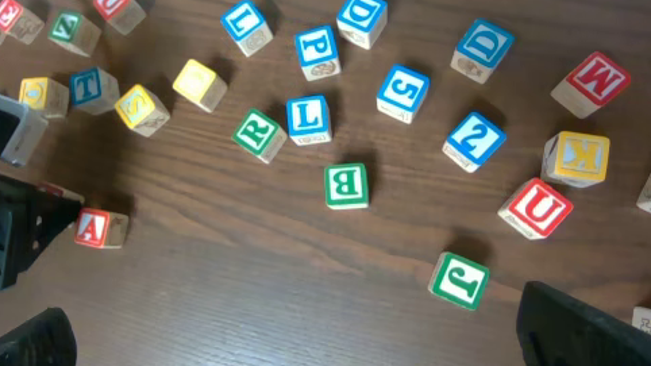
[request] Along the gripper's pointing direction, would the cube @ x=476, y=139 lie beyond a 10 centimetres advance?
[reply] yes
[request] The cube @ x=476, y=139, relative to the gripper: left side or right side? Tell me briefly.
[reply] It's right for the cube @ x=476, y=139.
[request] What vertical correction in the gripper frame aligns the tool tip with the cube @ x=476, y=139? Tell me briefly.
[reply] It's 3.6 centimetres down in the gripper's frame.
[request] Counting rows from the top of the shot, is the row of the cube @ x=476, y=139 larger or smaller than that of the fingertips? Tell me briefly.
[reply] The row number is smaller for the cube @ x=476, y=139.
